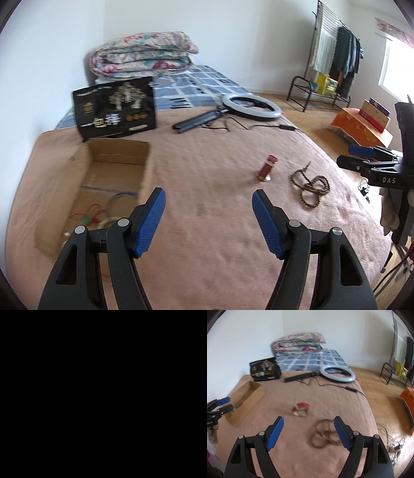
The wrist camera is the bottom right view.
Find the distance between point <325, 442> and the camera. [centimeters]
21.0 centimeters
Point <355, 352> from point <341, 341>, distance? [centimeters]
37.6 centimeters
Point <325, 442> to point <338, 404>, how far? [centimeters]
16.9 centimeters
